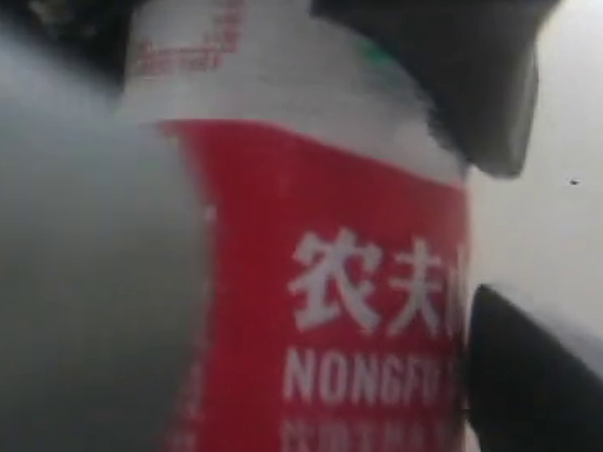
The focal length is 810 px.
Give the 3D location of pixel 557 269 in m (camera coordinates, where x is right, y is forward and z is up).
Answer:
(0.080, 0.271, -0.013)

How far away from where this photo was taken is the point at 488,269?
28.3 centimetres

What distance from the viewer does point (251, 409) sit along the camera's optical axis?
0.301 ft

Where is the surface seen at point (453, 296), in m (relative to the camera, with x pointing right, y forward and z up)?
(0.020, 0.110, -0.009)

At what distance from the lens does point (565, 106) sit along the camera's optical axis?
32.1cm

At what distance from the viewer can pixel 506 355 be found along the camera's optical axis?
0.102 m

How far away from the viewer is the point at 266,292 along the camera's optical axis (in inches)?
3.69

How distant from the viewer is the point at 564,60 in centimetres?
34.0

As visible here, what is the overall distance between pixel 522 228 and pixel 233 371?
0.215 meters

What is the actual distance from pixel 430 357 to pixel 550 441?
0.019 metres

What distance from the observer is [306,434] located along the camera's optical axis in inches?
3.65

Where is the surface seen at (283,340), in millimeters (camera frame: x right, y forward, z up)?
(-2, 93, -13)

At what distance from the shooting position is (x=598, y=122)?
1.003 feet

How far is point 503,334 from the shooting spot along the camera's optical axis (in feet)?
0.345

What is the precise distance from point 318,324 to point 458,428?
26mm
